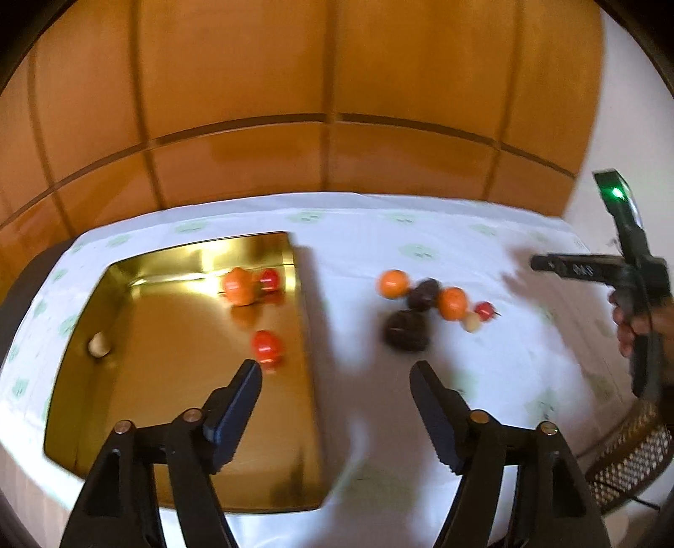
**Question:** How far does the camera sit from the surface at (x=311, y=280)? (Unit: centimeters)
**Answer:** 31.6

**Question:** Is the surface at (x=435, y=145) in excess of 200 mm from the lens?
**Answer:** Yes.

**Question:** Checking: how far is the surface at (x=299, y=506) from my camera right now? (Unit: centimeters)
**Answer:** 14.6

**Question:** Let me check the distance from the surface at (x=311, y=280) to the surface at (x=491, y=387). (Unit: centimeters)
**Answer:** 24.2

